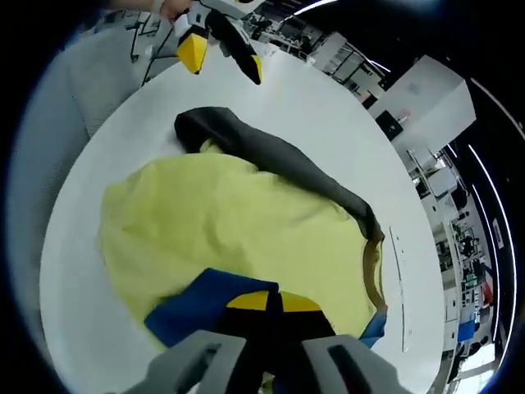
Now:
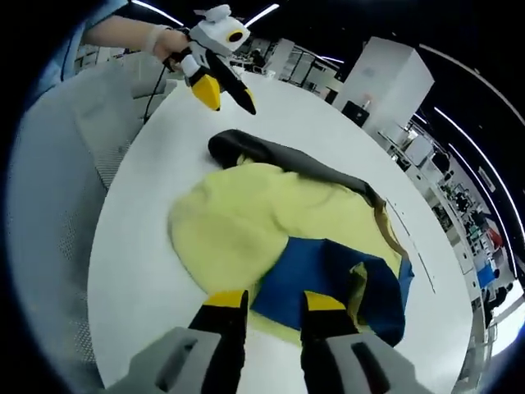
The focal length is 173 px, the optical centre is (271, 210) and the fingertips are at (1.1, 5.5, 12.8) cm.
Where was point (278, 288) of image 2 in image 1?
[172, 317]
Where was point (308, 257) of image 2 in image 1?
[224, 295]
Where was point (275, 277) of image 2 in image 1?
[172, 307]
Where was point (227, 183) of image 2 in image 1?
[168, 175]
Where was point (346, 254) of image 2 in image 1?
[278, 300]
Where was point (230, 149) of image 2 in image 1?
[195, 131]
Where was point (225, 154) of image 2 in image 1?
[190, 137]
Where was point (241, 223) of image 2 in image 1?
[154, 234]
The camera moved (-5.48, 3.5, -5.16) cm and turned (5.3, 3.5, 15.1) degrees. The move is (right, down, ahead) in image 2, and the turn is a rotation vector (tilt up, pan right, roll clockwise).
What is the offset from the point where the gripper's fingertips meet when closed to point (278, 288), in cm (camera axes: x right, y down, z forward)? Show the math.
In image 1: (172, 317)
Lens distortion: too large to triangulate
Depth by eye ≈ 13.7 cm
Right of the camera ≈ 0.6 cm
Down from the camera ≈ 6.6 cm
Offset = (right, down, depth) - fingertips = (0.6, 6.6, 13.7) - (1.1, 5.5, 12.8) = (-0.5, 1.1, 0.9) cm
Between the fingers? maybe
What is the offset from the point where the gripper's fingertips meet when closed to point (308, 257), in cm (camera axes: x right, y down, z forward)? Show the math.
In image 1: (224, 295)
Lens distortion: too large to triangulate
Depth by eye ≈ 16.5 cm
Right of the camera ≈ 3.7 cm
Down from the camera ≈ 4.6 cm
Offset = (right, down, depth) - fingertips = (3.7, 4.6, 16.5) - (1.1, 5.5, 12.8) = (2.6, -0.9, 3.7) cm
Between the fingers? no
